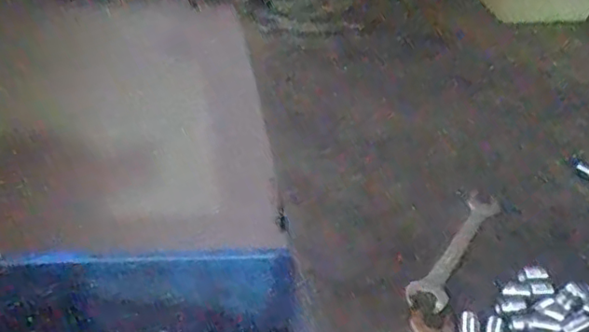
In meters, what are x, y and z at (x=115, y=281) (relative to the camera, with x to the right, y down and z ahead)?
(-0.208, 0.133, 0.708)

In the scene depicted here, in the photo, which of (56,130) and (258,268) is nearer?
(258,268)

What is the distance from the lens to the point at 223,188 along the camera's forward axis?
4.031 ft

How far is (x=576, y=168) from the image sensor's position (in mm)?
707

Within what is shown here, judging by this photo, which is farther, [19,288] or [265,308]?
[265,308]

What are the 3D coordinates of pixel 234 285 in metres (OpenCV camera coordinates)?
(-0.073, 0.147, 0.742)

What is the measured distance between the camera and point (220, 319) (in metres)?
0.76

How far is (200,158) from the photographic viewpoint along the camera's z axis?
3.794 ft

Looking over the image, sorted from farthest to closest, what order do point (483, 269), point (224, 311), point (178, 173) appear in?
point (178, 173) > point (224, 311) > point (483, 269)

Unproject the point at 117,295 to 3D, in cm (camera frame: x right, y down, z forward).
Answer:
(-20.7, 15.2, 71.9)

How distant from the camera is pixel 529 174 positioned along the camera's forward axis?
707mm

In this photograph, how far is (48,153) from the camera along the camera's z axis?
1.08m

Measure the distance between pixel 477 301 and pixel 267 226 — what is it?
2.696ft

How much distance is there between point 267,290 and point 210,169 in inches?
19.13

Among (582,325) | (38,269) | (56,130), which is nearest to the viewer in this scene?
(582,325)

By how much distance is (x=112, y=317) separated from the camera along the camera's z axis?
731 mm

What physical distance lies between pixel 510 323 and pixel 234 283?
34.3 centimetres

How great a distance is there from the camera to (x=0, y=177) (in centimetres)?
111.7

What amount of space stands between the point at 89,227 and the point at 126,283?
63.6 centimetres

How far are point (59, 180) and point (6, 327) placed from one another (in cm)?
48.9

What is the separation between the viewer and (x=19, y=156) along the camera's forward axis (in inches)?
42.78

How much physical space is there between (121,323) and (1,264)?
15.3 centimetres

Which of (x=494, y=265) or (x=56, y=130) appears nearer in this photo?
(x=494, y=265)
